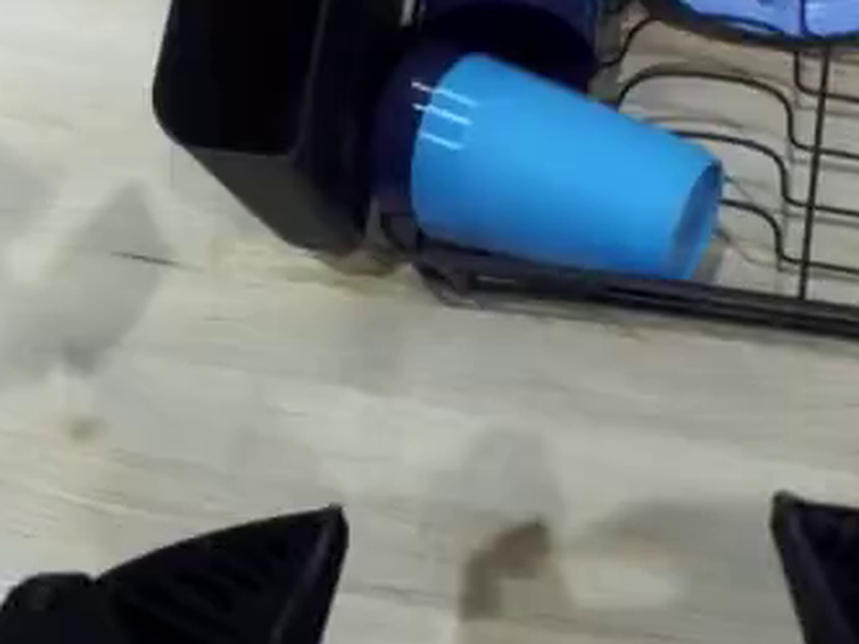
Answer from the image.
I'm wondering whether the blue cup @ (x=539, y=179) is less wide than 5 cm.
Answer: nope
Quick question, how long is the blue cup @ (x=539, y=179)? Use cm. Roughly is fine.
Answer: 13 cm
